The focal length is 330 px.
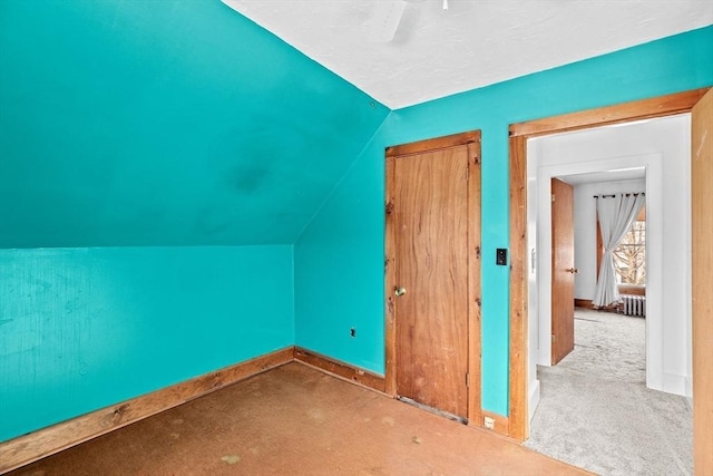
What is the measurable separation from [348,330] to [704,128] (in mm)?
2665

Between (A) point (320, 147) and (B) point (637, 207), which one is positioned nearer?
(A) point (320, 147)

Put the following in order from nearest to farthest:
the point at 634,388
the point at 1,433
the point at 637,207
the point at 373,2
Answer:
the point at 373,2 → the point at 1,433 → the point at 634,388 → the point at 637,207

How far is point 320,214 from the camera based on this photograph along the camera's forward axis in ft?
10.8

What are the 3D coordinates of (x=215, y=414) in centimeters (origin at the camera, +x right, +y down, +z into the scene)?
(-106, 132, 248)

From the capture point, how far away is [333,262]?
10.4 ft

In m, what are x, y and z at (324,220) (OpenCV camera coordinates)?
(-0.31, -0.18, 3.26)

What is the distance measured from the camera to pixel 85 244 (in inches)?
87.0

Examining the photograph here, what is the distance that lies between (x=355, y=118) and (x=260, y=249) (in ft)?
5.24

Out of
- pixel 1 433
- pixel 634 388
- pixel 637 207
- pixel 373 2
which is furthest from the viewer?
pixel 637 207

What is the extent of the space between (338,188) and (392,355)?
5.11ft

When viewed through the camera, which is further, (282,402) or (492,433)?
(282,402)

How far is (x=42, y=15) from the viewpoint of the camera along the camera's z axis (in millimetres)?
1214

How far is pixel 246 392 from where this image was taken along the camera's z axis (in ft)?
9.25

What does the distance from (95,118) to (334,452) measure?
2.26 metres

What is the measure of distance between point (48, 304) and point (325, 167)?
211 centimetres

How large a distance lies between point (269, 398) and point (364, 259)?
1.40 metres

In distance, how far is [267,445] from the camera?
212 centimetres

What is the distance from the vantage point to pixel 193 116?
187 cm

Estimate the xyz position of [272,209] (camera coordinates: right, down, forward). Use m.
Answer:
(-0.74, -0.26, 2.92)

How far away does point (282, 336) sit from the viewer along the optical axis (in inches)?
138

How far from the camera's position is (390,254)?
2727 millimetres

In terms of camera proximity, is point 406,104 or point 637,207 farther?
point 637,207
